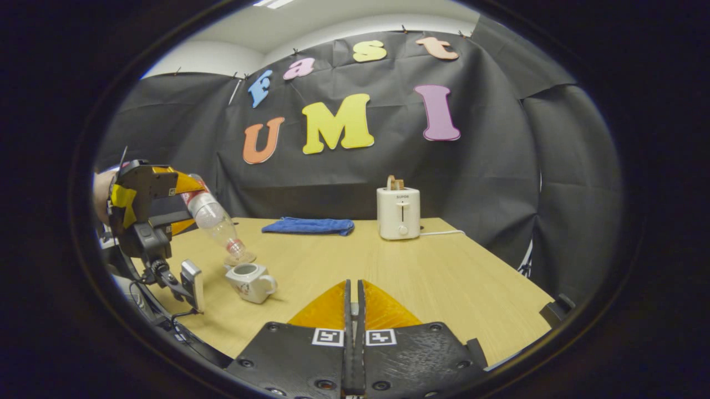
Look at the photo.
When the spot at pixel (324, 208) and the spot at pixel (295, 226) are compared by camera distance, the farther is the spot at pixel (324, 208).
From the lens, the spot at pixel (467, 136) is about fifty-six centimetres away.
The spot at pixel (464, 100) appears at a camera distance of fifty-two centimetres.
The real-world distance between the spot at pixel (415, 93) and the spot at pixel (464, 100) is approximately twenty-two centimetres.
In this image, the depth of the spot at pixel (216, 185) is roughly ninety-three centimetres.
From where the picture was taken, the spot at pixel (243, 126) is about ninety centimetres away.
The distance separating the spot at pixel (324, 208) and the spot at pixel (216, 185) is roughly eighty-six centimetres.
